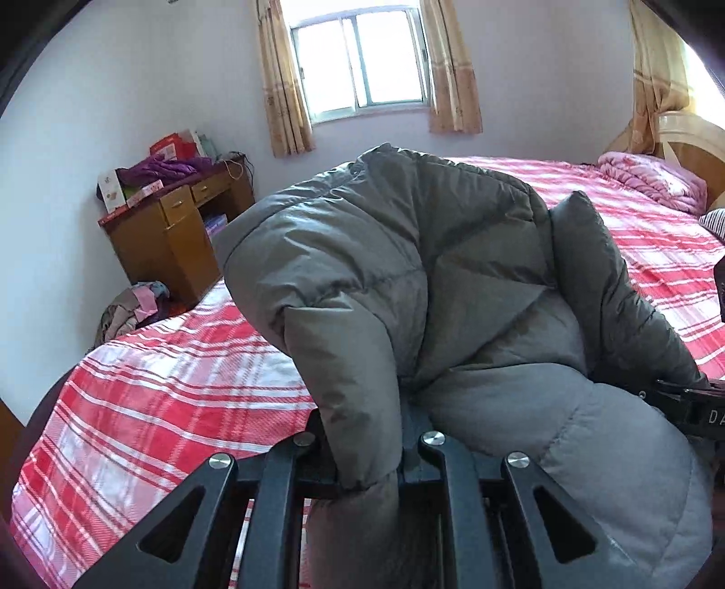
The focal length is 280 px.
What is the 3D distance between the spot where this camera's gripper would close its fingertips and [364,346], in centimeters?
5.3

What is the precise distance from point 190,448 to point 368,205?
221 mm

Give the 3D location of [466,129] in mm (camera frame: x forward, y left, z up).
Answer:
(1632, -750, 1338)

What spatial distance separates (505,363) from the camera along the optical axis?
106 mm

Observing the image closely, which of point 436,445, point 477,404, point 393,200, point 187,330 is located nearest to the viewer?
point 436,445

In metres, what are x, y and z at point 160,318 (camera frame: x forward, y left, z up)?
(1.238, 1.122, -0.038)

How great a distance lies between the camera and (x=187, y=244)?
4.292 ft

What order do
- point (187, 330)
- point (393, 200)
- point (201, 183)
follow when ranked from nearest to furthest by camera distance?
point (393, 200) < point (187, 330) < point (201, 183)

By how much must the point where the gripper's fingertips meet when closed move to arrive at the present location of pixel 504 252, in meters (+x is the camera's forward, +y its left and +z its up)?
(0.002, -0.075, 0.067)

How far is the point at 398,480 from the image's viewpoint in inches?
2.54

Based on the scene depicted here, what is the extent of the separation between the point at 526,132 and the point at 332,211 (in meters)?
2.420

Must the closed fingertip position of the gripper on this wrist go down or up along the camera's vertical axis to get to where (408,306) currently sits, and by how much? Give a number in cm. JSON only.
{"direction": "up", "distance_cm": 3.7}

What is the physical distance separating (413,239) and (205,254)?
1.699 m

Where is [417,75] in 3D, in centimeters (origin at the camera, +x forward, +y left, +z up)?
(154.4, -40.6, 182.3)

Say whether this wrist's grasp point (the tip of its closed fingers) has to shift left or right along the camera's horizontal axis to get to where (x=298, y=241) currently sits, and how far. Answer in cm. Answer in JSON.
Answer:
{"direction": "left", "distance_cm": 2.3}

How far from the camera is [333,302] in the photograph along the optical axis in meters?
0.087

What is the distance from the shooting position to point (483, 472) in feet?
0.206

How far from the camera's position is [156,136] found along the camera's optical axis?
4.560 feet

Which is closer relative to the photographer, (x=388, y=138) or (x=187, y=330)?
(x=187, y=330)

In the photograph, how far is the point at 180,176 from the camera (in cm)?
120.6

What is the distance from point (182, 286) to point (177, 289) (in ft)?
0.169

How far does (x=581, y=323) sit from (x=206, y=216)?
208.7 cm

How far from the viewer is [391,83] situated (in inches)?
63.35

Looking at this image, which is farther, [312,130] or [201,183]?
[312,130]

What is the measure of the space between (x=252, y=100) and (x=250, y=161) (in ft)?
1.779

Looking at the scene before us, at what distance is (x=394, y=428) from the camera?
73 mm

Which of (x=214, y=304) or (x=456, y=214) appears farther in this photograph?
(x=214, y=304)
